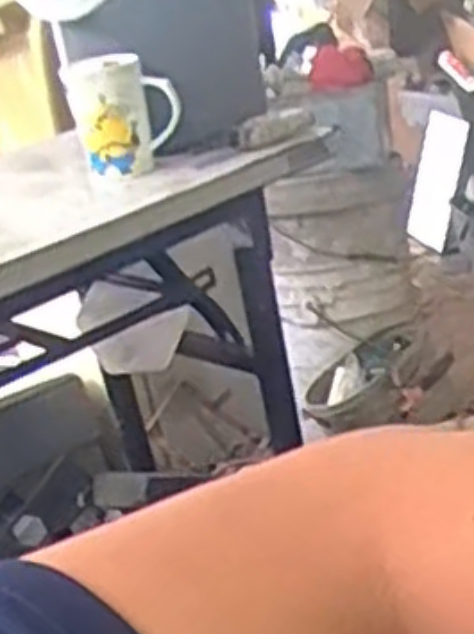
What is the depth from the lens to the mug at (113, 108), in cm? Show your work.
Edge pixels: (110, 54), (145, 173)
Real size across the view ~ 13.1 cm
Apparent size = sqrt((145 - 110)**2 + (173 - 54)**2) = 124 px
Focal length ~ 1070 px
Depth = focal length * real size / apparent size = 1070 * 13.1 / 124 = 113.0 cm
